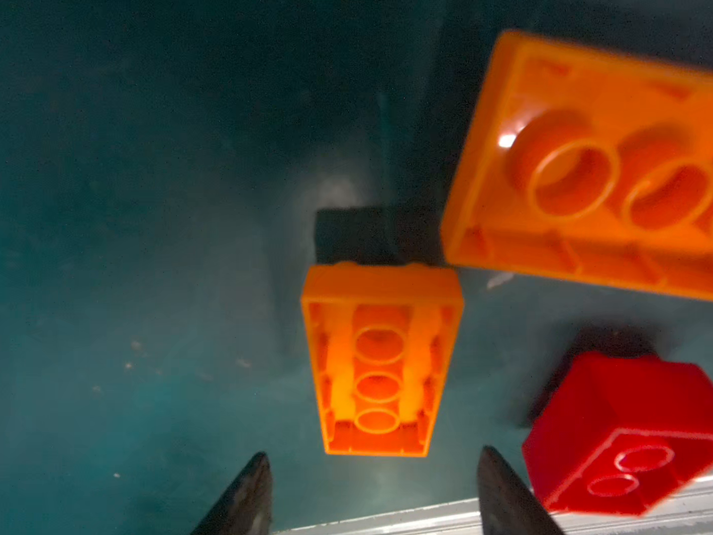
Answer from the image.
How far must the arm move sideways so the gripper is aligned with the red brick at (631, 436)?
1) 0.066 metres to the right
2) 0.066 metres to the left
1) 0.066 metres to the right
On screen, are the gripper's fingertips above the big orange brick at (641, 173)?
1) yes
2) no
2) no
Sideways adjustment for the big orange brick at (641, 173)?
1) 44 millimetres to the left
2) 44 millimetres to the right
2) 44 millimetres to the right
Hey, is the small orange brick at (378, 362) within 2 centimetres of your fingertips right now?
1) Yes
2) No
2) No
